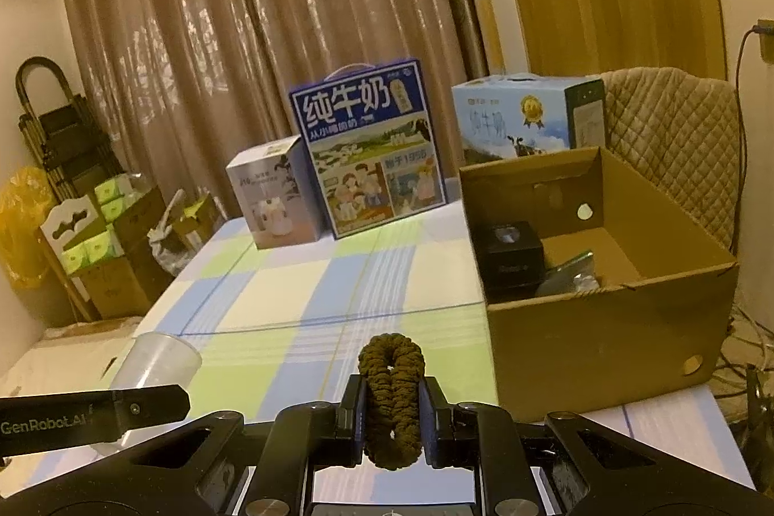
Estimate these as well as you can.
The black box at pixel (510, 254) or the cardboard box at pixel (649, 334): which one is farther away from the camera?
The farther one is the black box.
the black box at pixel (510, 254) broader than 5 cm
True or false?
True.
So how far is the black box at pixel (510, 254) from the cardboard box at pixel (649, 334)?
They're about 207 mm apart.
